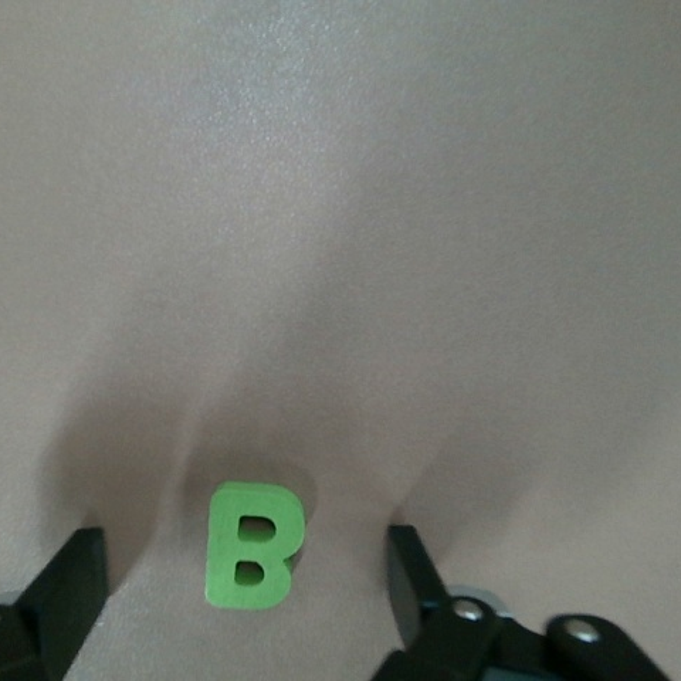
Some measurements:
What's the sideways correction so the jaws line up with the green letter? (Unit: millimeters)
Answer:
4 millimetres to the right
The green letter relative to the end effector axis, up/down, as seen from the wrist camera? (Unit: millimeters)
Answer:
12 millimetres up
